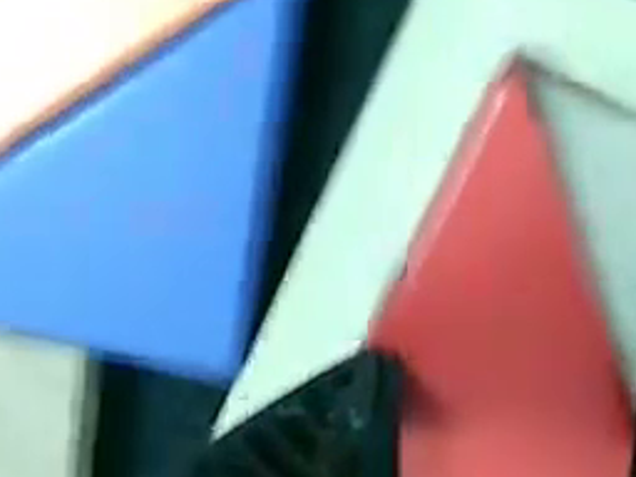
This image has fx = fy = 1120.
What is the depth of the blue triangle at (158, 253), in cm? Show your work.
Actual span ~ 3.4 cm
Edge pixels: (65, 115), (236, 368)
Span in pixels = sqrt((236 - 65)**2 + (368 - 115)**2) = 305 px
Distance = focal length * actual span / span in pixels = 1120 * 3.4 / 305 = 12.5 cm
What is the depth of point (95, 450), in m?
0.142
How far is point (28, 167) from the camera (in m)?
0.122
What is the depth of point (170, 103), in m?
0.118
